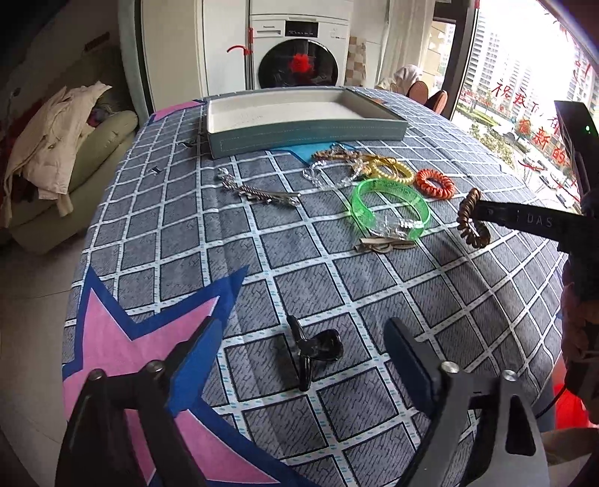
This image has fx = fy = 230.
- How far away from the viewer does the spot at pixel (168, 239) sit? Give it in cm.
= 17.8
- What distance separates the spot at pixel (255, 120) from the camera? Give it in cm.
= 32.8
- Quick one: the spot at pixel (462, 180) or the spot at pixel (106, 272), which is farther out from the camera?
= spot at pixel (462, 180)
